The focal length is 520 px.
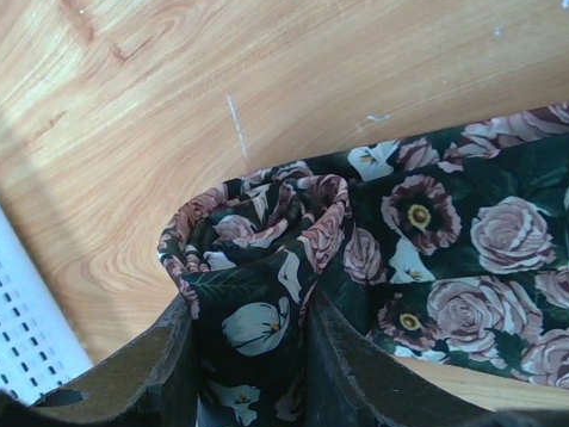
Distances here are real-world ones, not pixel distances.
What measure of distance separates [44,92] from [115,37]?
7.1 centimetres

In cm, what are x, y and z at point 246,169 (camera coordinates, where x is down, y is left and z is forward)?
(-1.6, 1.4, 19.1)

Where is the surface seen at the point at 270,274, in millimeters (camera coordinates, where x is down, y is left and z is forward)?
(13, 3, 111)

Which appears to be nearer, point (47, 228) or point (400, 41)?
point (400, 41)

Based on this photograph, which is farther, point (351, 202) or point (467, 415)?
point (351, 202)

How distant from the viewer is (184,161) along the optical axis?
0.689ft

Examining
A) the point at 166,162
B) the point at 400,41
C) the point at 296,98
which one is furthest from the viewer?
the point at 166,162

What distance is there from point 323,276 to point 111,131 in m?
0.141

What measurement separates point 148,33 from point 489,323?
0.512 ft

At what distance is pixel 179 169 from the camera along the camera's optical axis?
0.214m

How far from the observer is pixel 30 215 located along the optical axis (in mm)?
318

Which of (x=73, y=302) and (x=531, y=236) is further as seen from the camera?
(x=73, y=302)

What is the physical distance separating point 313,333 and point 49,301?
0.269 metres

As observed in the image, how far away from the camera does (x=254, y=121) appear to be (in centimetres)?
18.0

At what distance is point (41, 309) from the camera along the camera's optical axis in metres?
0.317

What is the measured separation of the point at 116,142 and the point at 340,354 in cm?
17.5

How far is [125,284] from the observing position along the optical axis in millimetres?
277

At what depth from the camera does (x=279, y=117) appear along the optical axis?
0.173 metres

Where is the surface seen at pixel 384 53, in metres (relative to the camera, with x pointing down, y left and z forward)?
(-0.043, -0.027, 0.143)

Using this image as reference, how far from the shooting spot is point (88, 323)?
0.324 m

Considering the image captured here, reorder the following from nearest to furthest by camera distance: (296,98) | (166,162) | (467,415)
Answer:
(467,415), (296,98), (166,162)

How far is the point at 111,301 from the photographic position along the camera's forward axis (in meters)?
0.293

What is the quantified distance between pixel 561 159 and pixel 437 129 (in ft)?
0.115
